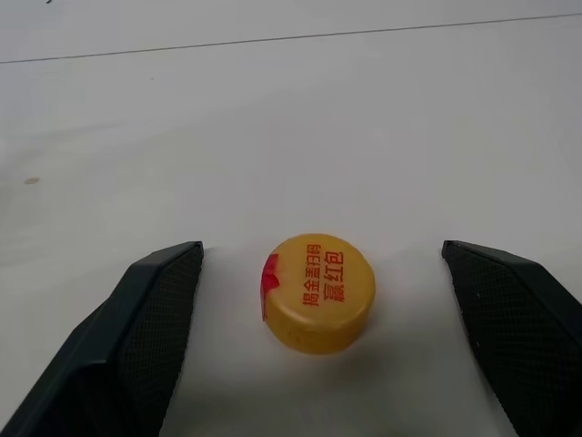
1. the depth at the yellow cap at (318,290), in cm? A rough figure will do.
9cm
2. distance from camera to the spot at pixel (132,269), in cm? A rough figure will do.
7cm
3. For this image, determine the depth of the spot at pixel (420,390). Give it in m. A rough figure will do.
0.09m
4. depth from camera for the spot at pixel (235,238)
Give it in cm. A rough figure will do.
12cm
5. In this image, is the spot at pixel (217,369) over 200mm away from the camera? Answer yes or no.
no
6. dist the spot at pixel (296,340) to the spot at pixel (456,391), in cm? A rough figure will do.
4cm
